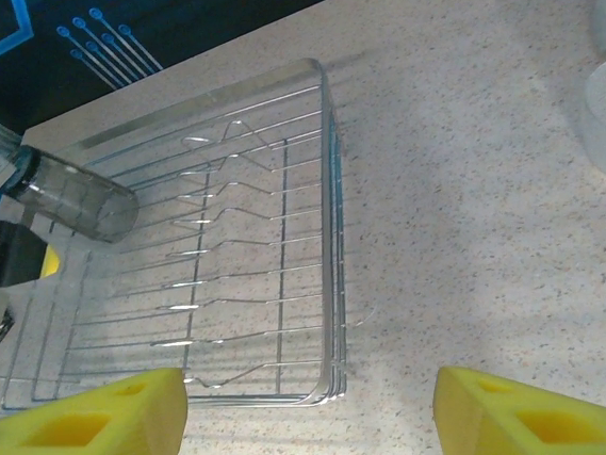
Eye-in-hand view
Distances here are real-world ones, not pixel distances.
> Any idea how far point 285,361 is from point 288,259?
4.2 inches
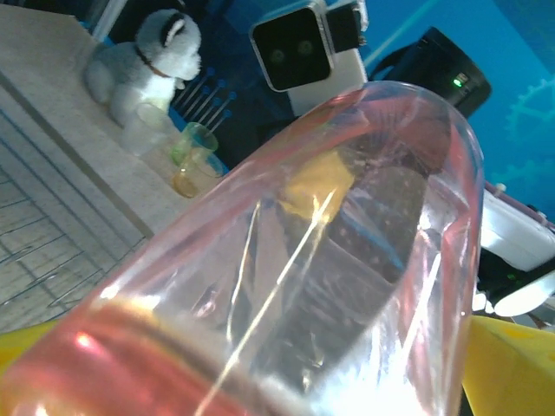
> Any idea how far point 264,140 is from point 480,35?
22.9 inches
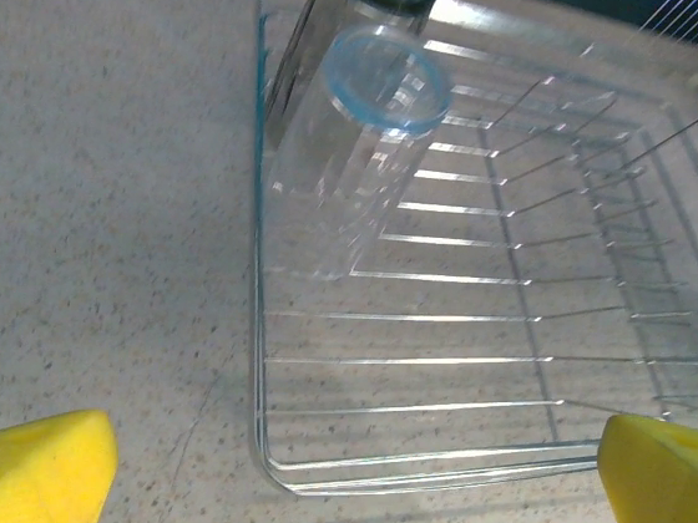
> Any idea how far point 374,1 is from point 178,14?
9.7 inches
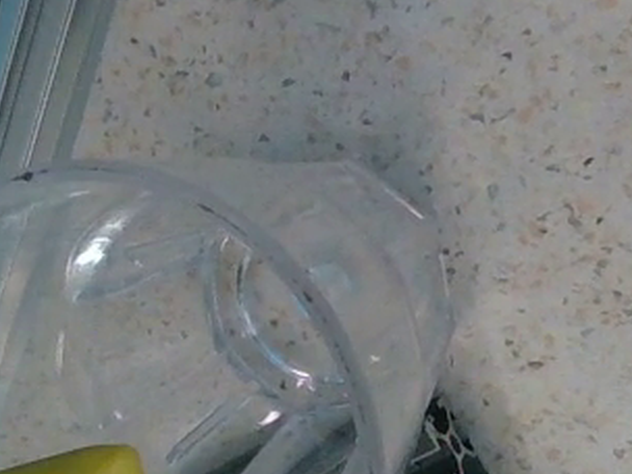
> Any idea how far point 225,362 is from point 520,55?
4.1 inches
